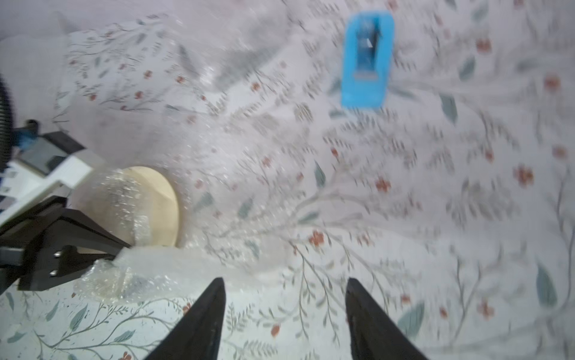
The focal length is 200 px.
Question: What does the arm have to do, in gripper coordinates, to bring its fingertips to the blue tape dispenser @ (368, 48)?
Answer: Right: 92mm, up: 107mm, forward: 200mm.

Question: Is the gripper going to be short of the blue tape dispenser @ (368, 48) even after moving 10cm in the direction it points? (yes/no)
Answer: Yes.

